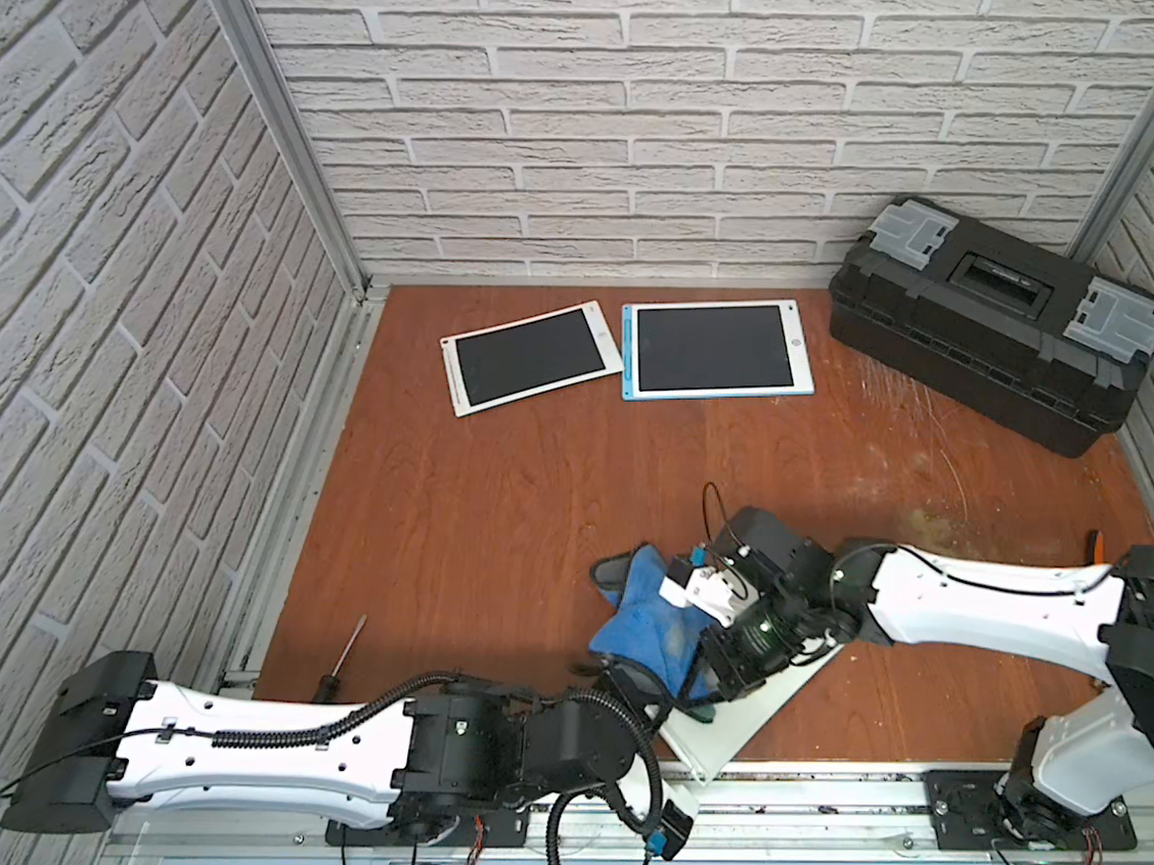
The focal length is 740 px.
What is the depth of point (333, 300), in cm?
120.5
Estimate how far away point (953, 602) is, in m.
0.54
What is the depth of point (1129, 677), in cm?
43.2
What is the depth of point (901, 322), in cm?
102.3
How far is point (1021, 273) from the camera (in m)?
1.01
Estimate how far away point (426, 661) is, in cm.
85.2
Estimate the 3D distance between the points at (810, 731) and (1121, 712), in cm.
35.4
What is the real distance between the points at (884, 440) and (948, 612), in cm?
52.5
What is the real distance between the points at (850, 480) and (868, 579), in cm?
40.9
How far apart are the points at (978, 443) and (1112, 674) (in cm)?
63.4
